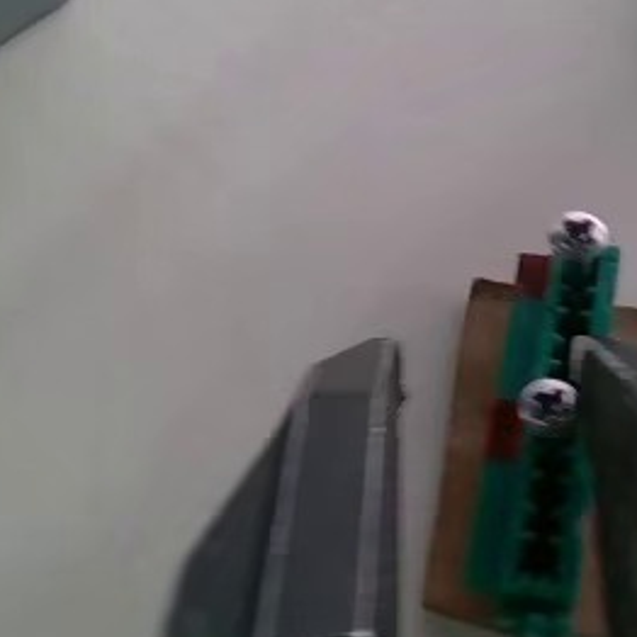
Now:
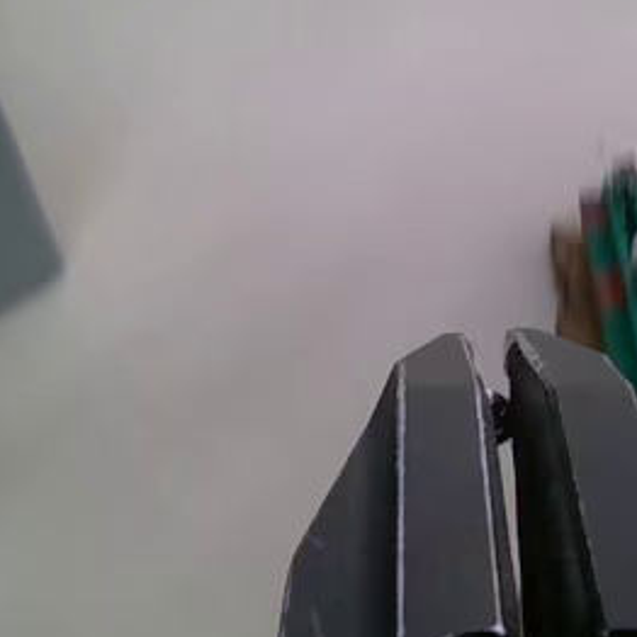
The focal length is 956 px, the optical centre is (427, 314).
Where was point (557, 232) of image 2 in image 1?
out of view
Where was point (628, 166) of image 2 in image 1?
out of view
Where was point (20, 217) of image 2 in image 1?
out of view
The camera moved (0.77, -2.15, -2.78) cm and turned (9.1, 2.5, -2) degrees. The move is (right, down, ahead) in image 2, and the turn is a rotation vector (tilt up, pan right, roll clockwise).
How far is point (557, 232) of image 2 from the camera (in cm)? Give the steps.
Match in image 1: out of view, so can't triangulate
Depth ≈ 19.1 cm
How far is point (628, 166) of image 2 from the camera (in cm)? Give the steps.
Match in image 1: out of view, so can't triangulate
Depth ≈ 18.2 cm
